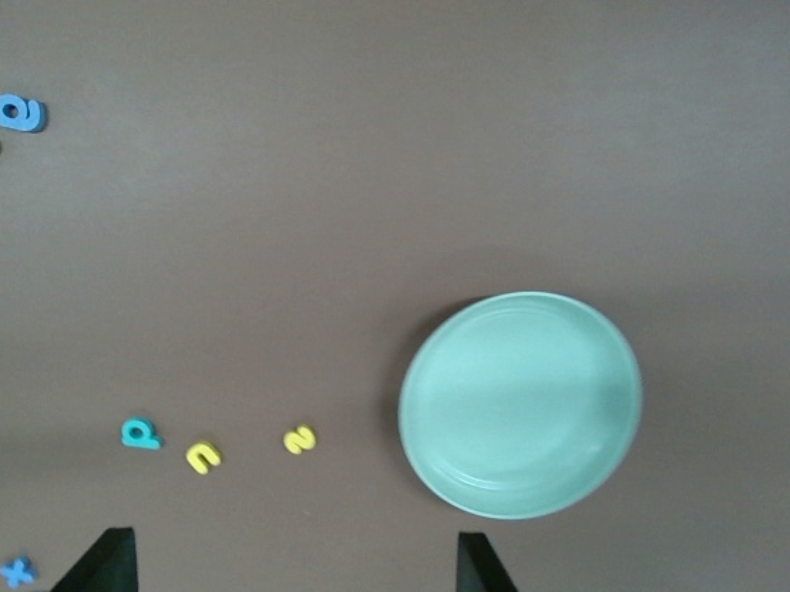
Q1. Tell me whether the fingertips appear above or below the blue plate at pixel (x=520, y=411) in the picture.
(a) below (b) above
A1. a

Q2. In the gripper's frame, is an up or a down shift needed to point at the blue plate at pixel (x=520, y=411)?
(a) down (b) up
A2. a

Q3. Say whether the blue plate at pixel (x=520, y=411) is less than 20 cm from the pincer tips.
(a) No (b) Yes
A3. a

